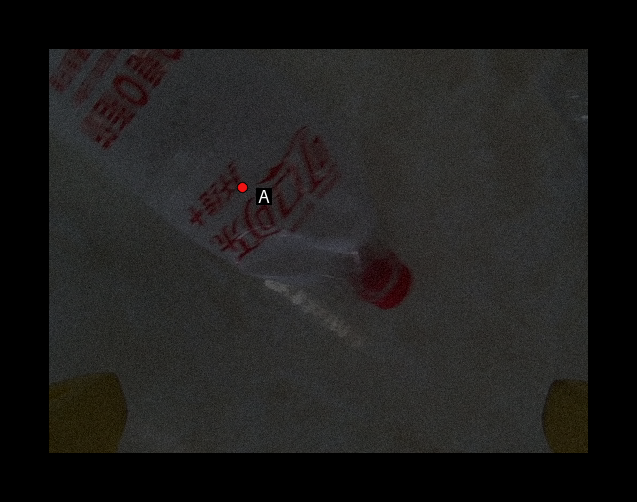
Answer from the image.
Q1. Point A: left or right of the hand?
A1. Left.

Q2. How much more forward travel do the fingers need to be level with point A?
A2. 89 millimetres.

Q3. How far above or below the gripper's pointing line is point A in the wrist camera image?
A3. Up: 19 millimetres.

